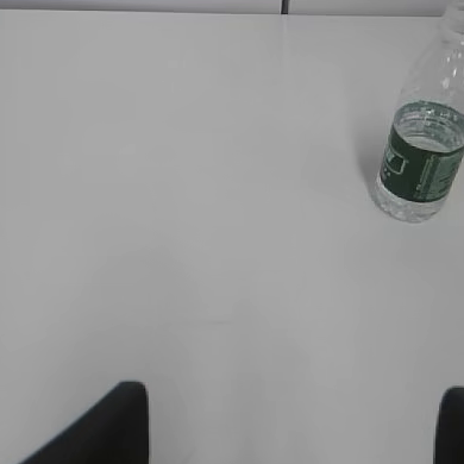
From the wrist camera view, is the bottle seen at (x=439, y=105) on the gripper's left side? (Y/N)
N.
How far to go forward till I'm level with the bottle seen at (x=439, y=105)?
I'd say 12 in.
